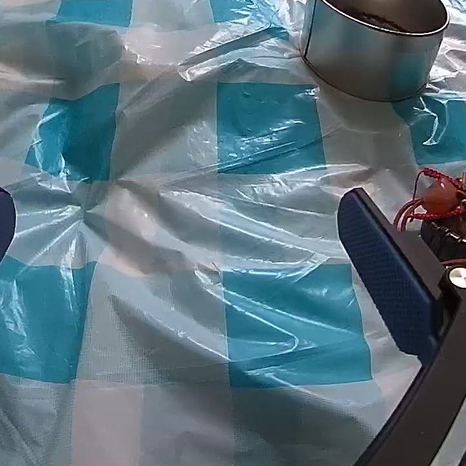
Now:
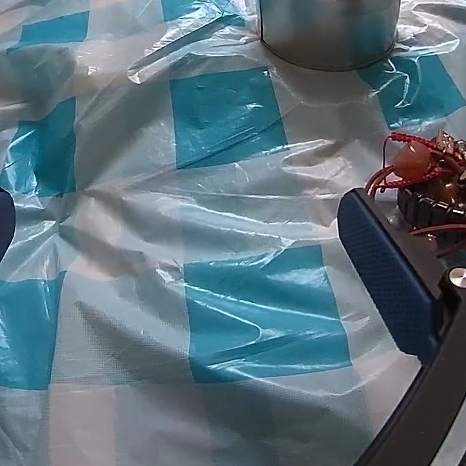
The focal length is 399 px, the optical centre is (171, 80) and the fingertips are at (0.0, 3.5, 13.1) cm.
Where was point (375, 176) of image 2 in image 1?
[405, 207]
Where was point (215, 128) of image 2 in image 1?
[257, 137]
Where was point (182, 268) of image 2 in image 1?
[222, 272]
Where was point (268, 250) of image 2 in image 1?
[304, 263]
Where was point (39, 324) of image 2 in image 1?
[59, 314]
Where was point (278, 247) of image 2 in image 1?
[313, 262]
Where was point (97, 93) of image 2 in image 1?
[144, 84]
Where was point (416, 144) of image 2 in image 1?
[445, 181]
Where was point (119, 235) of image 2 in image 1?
[154, 231]
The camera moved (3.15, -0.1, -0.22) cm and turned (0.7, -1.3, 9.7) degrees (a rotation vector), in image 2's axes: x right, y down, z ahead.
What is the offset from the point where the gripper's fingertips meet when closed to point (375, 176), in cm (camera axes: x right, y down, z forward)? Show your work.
In image 1: (405, 207)
Lens distortion: too large to triangulate
Depth ≈ 15.3 cm
Right of the camera ≈ 8.8 cm
Down from the camera ≈ 4.2 cm
Offset = (right, down, depth) - fingertips = (8.8, 4.2, 15.3) - (0.0, 3.5, 13.1) = (8.8, 0.7, 2.2) cm
Between the fingers? no
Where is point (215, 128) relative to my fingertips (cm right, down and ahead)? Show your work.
In image 1: (257, 137)
Lens distortion: small
Corrected for the turn = (257, 137) rotated by (-0.7, 1.3, -9.7) degrees = (275, 126)
Shift in x = 275 - 215 = 60 px
Pixels from centre = 275 - 171 = 104 px
Depth = (focal length · move right - pixels from centre · move ahead) / shift = (399 · 3.15 - 104 · (-0.22)) / 60 = (1256.85 - (-22.88)) / 60 = 1279.73 / 60 = 21.3 cm
Right of the camera = (x - centre x) · depth / focal length = (215 - 171) · 21.3 / 399 = 2.3 cm
Down from the camera = (y - centre y) · depth / focal length = (128 - 80) · 21.3 / 399 = 2.6 cm
Offset = (right, down, depth) - fingertips = (2.3, 2.6, 21.3) - (0.0, 3.5, 13.1) = (2.3, -0.9, 8.2) cm
Between the fingers? no
